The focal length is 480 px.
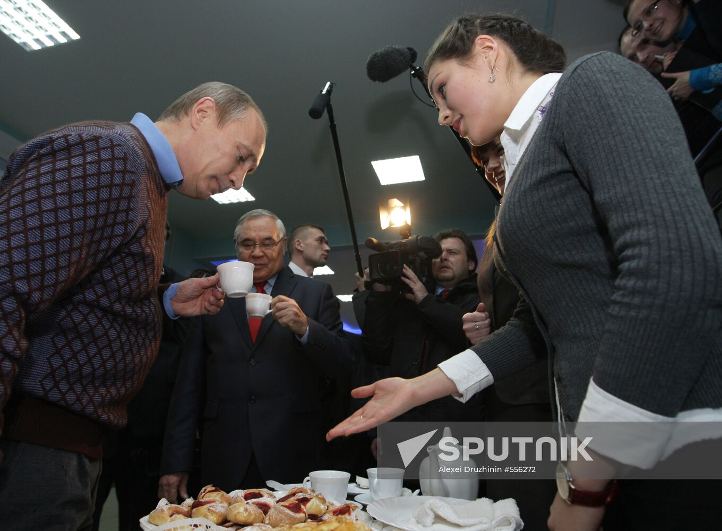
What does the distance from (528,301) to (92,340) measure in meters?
0.78

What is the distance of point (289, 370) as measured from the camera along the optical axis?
1905 mm

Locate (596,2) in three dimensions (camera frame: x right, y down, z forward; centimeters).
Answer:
(135, -151, 274)

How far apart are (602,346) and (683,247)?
130mm

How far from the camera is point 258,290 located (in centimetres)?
222

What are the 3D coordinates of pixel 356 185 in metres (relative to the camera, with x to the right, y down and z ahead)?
(-0.05, -0.94, 5.59)

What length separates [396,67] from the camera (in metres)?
2.60

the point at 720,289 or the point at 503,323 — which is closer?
the point at 720,289

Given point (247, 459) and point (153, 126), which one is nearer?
point (153, 126)

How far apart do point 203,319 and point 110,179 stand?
47.6 inches

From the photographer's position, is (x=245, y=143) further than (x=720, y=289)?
Yes

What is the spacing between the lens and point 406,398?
0.85 metres

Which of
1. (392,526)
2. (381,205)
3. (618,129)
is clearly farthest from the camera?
(381,205)

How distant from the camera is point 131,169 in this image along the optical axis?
906mm

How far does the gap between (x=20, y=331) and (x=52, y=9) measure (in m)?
3.38

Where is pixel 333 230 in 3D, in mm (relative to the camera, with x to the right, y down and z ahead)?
(-395, -510, 6898)

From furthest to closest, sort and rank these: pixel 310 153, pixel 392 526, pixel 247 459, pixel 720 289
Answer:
pixel 310 153, pixel 247 459, pixel 392 526, pixel 720 289

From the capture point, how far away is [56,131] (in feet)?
2.89

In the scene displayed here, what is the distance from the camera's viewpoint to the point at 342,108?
4.24m

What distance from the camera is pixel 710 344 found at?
0.48 meters

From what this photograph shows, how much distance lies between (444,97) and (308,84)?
324cm

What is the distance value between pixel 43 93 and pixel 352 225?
315cm

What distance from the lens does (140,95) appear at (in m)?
3.98
